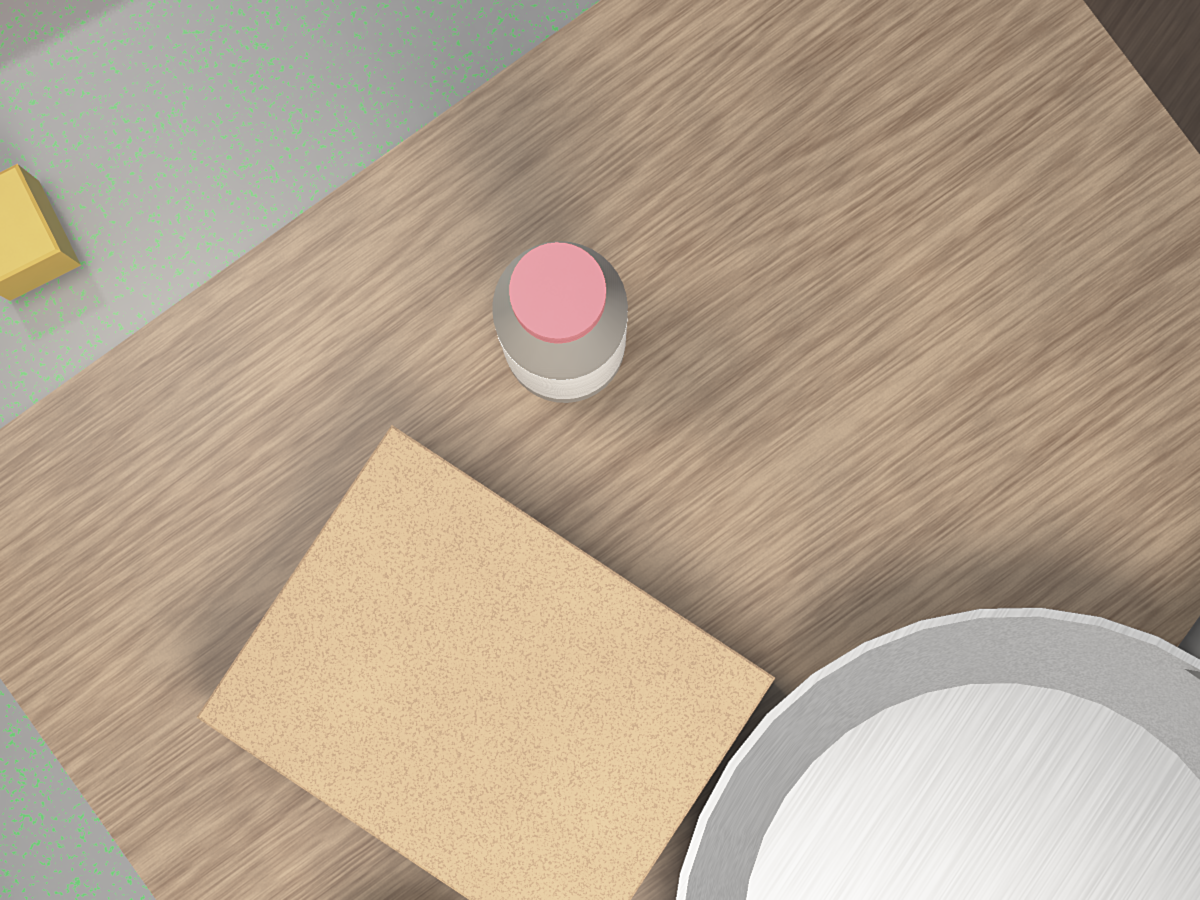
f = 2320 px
From the point at (202, 662), how far is the bottle located at (561, 320)?
=> 21.8cm.
So is the box located at (483, 690) further from the camera than 60cm, would you say?
=> Yes.
How far from the box located at (483, 690) is the point at (661, 784)?
=> 6.9cm.
How far does the camera sit from the bottle located at (561, 320)?
=> 72.0cm.
